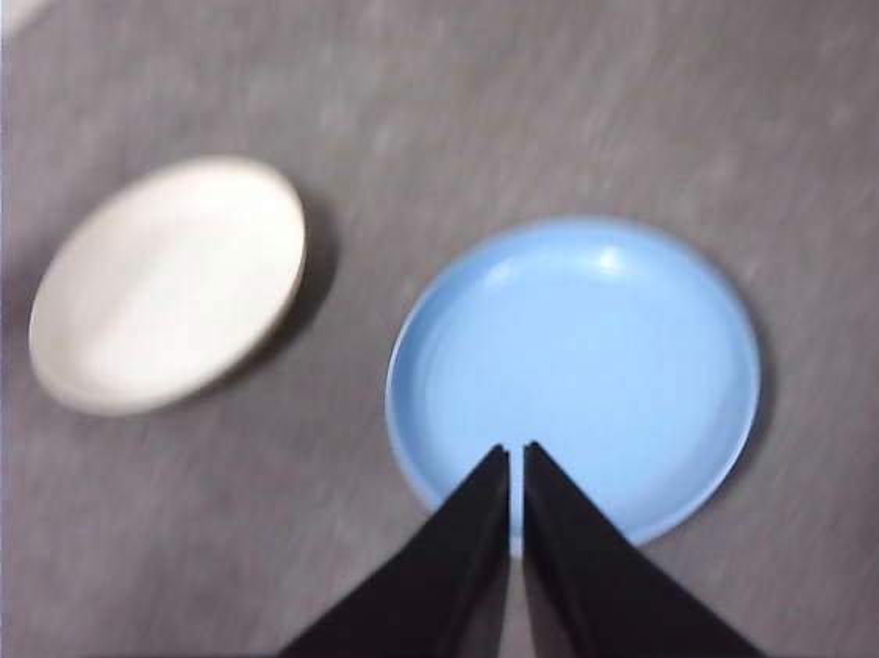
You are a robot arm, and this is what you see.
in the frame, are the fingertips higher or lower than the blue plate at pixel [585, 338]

In the frame, the fingertips appear lower than the blue plate at pixel [585, 338].

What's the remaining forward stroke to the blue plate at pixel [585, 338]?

27.2 cm.

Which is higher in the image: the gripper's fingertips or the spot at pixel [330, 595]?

The gripper's fingertips are higher in the image.

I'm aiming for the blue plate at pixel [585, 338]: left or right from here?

Going by the photo, right.

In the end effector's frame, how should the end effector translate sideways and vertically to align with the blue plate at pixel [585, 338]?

Move the gripper 4.2 cm to the right and 9.9 cm down.

